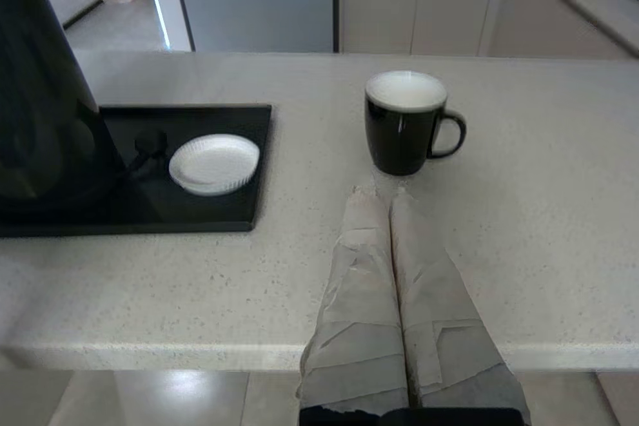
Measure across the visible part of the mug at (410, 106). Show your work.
Real size ≈ 10.9 cm
Edges: (405, 71), (421, 167)
Apparent size = √((421 − 405)² + (167 − 71)²) = 97 px
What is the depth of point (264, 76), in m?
0.642
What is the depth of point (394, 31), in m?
1.779
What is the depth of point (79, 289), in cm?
36.3
